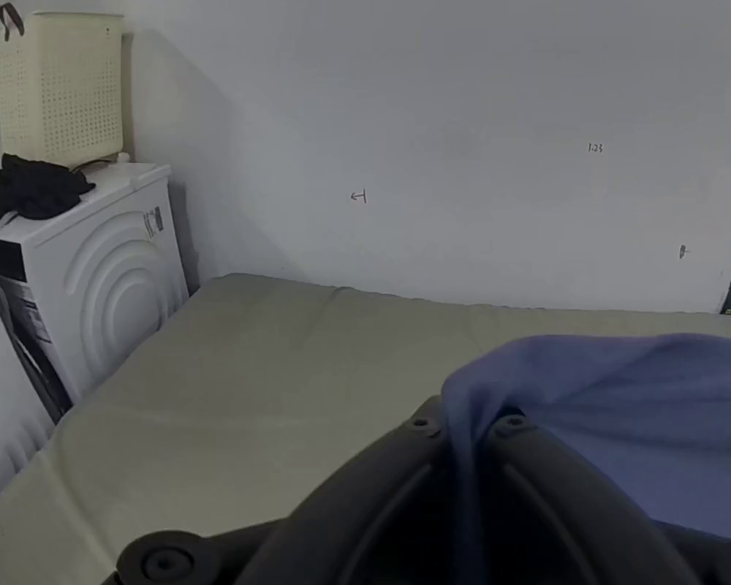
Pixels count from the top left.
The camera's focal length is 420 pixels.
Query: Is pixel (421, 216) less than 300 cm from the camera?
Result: Yes.
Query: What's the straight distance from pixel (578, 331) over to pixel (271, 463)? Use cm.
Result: 82.4 cm.
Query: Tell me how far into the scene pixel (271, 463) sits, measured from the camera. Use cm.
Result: 72.4 cm.
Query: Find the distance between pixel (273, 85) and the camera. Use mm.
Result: 1098 mm.
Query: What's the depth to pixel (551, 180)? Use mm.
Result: 1007 mm.
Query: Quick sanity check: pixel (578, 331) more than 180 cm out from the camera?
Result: No.
